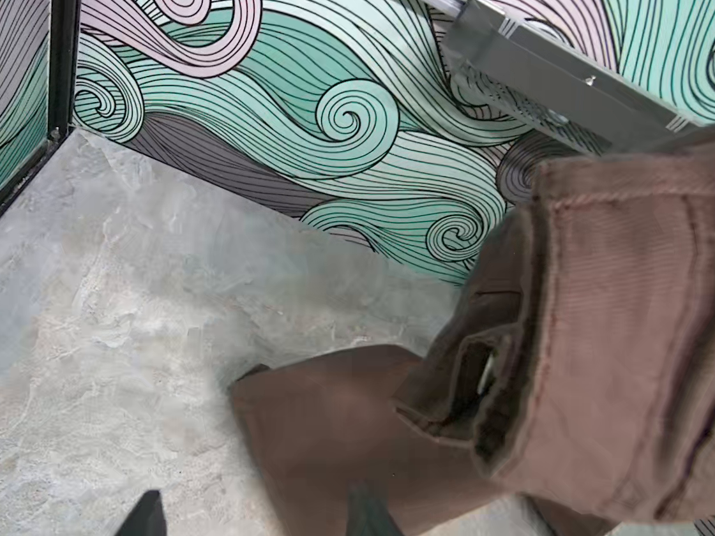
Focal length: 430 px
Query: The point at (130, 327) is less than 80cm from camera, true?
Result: Yes
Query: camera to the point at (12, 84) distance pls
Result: 47.5cm
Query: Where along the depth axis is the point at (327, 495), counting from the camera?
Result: 44.1cm
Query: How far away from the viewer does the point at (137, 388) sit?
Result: 43.7cm
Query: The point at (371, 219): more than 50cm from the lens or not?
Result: Yes
